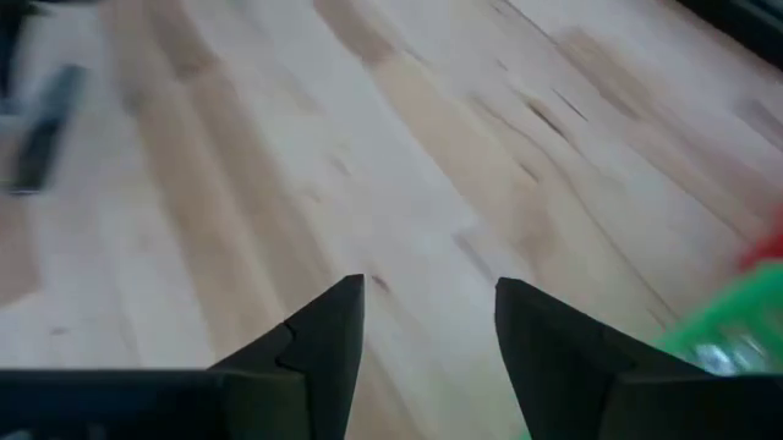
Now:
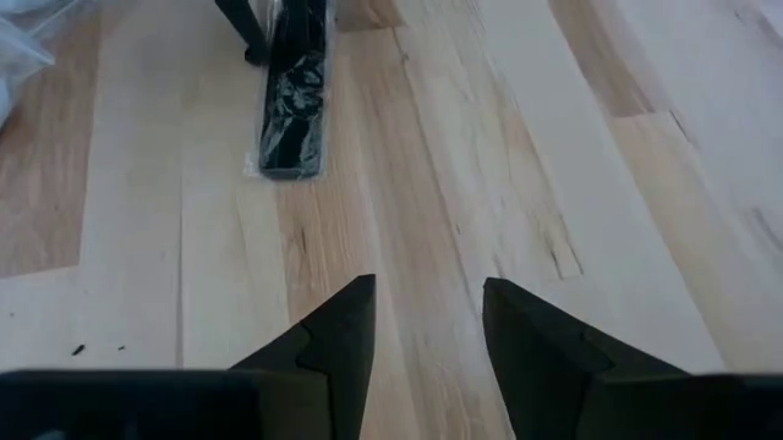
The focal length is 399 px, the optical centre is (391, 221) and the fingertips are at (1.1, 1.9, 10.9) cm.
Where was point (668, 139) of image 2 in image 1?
[408, 67]
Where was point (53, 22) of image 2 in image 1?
out of view
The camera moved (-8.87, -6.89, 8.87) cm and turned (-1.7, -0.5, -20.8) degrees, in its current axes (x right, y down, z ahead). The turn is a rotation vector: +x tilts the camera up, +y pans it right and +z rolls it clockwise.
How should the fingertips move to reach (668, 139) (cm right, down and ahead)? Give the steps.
Same point in image 1: (408, 67)
Lens distortion: small
Corrected for the turn = (408, 67) rotated by (1.7, 0.5, 20.8) degrees = (468, 70)
Disparity in x = 468 - 668 = -200 px
Pixels from centre = 468 - 391 = 77 px
Depth = (focal length · move right - pixels from centre · move ahead) / disparity = (399 · (-8.87) - 77 · 8.87) / (-200) = (-3539.13 - 682.99) / (-200) = -4222.12 / (-200) = 21.1 cm
Right of the camera ≈ 14.8 cm
Down from the camera ≈ -4.4 cm
From the fingertips = (right, down, depth) - fingertips = (14.8, -4.4, 21.1) - (1.1, 1.9, 10.9) = (13.7, -6.3, 10.2) cm
Would the fingertips close on that exact spot? no
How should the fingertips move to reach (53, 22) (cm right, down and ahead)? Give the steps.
Same point in image 1: out of view, so can't triangulate
Depth by eye ≈ 21.6 cm
Right of the camera ≈ -18.5 cm
Down from the camera ≈ -10.9 cm
From the fingertips = (right, down, depth) - fingertips = (-18.5, -10.9, 21.6) - (1.1, 1.9, 10.9) = (-19.6, -12.8, 10.7) cm
Would the fingertips close on that exact spot? no
